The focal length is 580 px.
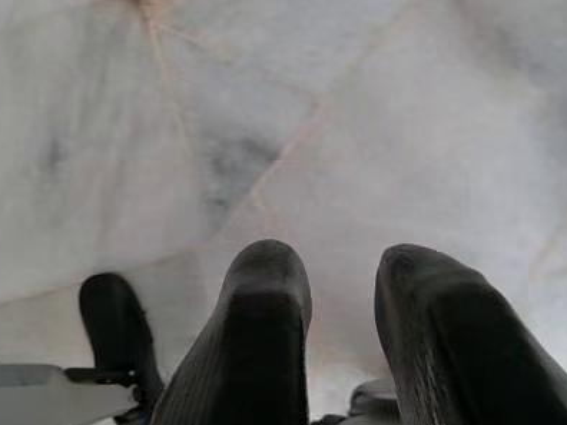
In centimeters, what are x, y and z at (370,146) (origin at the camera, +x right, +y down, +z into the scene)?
(9.5, -7.3, 64.8)

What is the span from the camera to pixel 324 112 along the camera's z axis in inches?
25.71

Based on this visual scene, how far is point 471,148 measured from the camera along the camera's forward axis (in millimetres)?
639

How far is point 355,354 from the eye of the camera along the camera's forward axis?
0.65m

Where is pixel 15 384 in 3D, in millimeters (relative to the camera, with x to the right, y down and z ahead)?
(-200, 128, 415)

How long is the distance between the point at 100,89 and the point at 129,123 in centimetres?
5.5

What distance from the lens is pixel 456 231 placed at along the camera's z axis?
63.8 centimetres

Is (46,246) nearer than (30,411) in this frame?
No

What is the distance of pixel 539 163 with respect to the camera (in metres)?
0.63

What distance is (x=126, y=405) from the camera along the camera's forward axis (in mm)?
558

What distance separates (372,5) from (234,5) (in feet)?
0.52

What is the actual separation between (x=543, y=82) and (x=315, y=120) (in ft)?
0.81

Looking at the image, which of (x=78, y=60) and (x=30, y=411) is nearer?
(x=30, y=411)

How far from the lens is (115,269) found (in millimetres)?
675

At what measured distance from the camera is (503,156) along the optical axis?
25.02 inches

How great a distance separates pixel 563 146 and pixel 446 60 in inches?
6.10

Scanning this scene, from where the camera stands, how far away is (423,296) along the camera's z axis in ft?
0.25

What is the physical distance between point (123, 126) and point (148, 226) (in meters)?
0.12

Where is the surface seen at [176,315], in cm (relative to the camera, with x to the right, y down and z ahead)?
(-12.6, 12.0, 66.7)

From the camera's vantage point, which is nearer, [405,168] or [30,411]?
[30,411]

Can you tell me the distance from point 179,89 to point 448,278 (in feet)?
2.06
